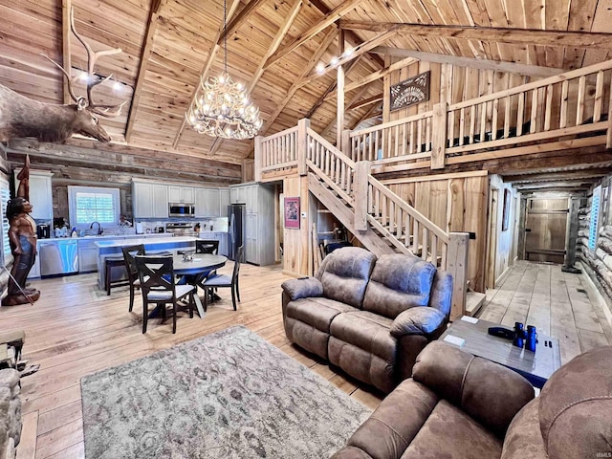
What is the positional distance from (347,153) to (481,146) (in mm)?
2726

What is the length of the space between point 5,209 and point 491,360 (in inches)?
296

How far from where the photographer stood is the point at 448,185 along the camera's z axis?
468 centimetres

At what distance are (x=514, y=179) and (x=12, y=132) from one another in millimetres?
7927

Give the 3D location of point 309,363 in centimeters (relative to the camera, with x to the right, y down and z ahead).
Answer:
(3, 136, 259)

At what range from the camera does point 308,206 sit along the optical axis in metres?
5.66

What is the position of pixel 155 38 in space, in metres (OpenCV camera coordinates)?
(-2.90, -3.68, 4.93)

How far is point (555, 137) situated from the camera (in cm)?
358

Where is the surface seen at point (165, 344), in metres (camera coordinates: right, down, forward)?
(-1.59, 1.30, 2.89)

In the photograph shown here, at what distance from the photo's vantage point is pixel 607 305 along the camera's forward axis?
3607 mm

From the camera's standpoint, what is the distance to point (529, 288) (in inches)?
192

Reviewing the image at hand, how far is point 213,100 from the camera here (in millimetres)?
3822

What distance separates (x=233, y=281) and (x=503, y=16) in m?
5.16

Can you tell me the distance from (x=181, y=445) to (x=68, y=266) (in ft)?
20.2

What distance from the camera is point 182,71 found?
18.6 ft

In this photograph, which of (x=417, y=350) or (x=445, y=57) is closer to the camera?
(x=417, y=350)

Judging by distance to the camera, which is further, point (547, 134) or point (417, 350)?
point (547, 134)

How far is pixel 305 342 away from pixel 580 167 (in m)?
4.97

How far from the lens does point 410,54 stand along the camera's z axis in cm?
543

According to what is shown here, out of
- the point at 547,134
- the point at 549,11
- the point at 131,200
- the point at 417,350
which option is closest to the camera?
the point at 417,350

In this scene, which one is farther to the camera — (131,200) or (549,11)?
(131,200)

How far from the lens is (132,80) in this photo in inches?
215

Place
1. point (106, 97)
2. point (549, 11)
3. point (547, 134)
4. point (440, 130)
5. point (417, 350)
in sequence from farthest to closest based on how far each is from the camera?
point (106, 97), point (440, 130), point (547, 134), point (549, 11), point (417, 350)
